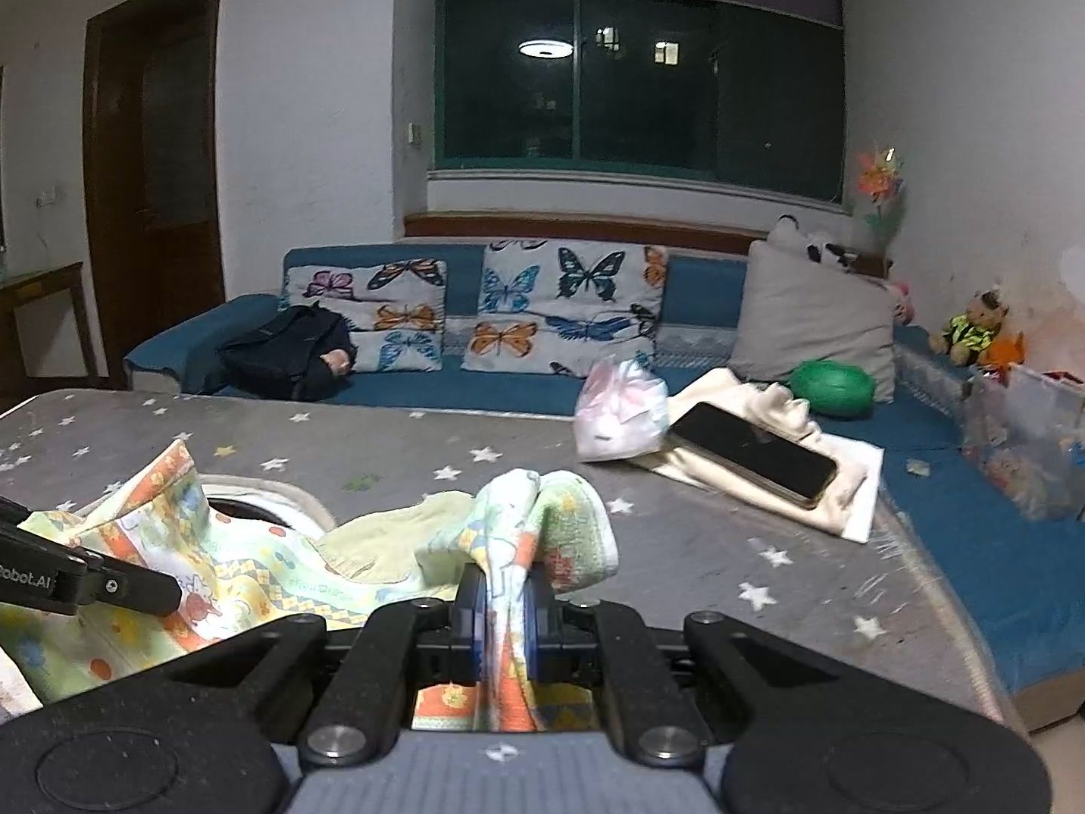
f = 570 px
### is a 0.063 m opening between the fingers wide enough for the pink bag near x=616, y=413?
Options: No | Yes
No

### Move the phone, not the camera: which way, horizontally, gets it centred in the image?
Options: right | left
left

